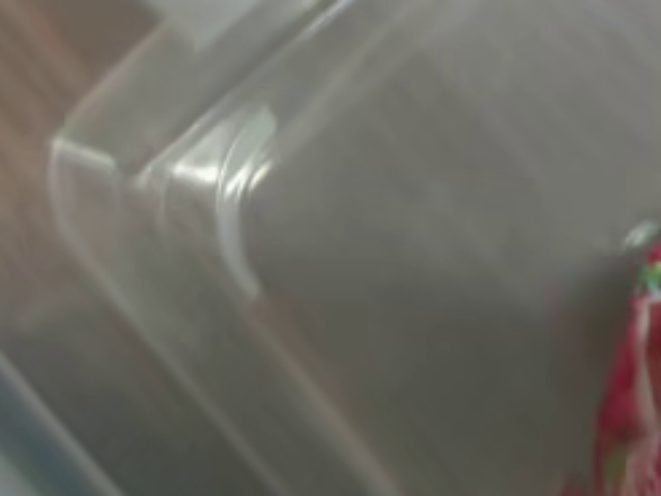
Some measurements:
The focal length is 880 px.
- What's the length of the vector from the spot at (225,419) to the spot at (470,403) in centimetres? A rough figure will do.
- 5 centimeters
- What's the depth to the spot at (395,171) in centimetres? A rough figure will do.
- 20 centimeters
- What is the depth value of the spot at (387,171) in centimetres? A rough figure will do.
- 20 centimeters
